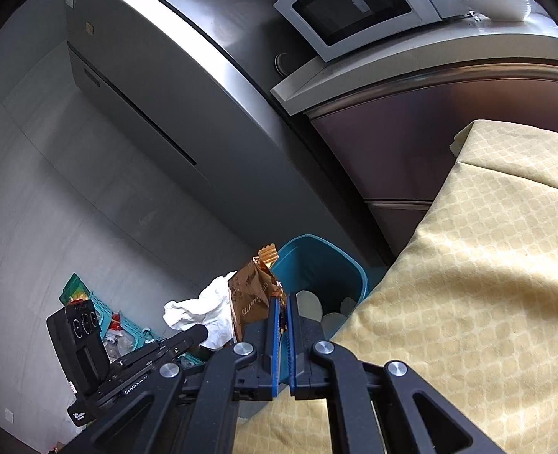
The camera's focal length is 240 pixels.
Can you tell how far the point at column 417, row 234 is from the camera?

Around 0.17 m.

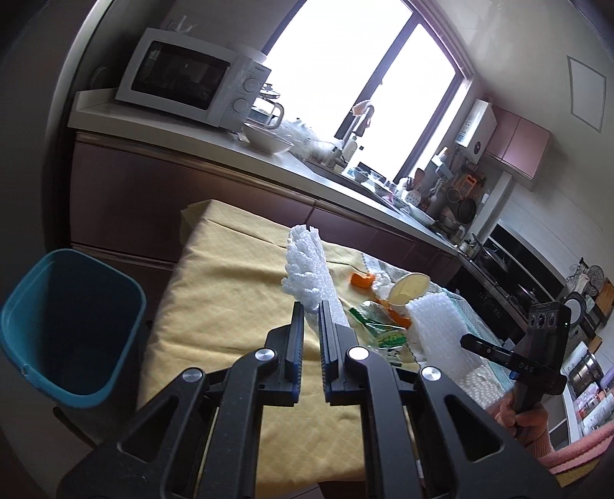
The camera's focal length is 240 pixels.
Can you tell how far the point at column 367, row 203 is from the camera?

Around 0.84 m.

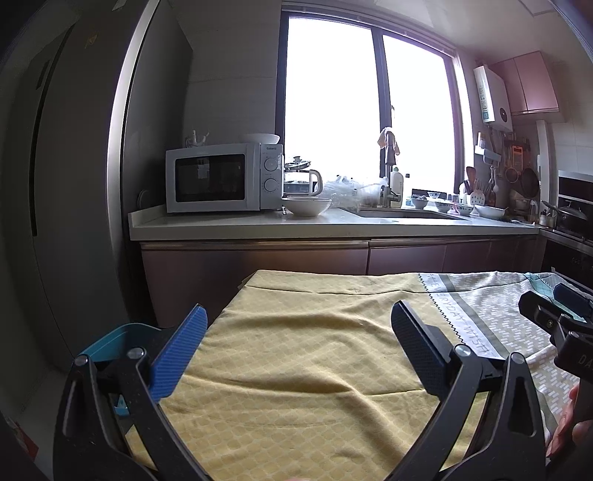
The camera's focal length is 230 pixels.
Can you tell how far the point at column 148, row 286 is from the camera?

Around 0.62 m.

